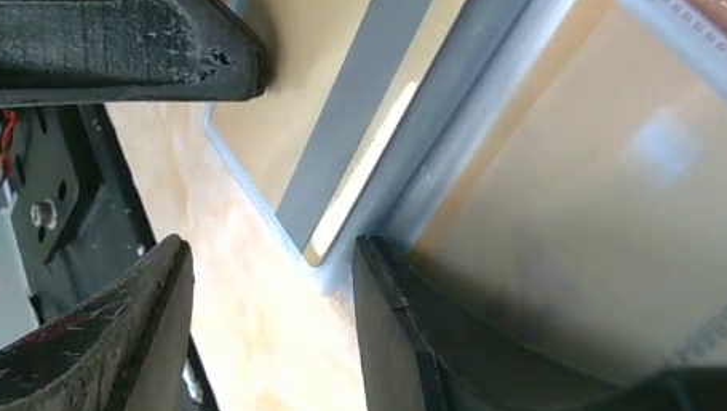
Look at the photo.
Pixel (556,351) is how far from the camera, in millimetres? 124 millimetres
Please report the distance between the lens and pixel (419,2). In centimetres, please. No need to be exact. 12 centimetres
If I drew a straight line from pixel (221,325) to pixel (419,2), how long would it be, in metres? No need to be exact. 0.13 metres
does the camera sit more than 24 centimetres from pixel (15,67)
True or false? False
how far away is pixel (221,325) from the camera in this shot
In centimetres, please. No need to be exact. 21 centimetres
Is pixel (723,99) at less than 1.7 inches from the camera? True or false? False
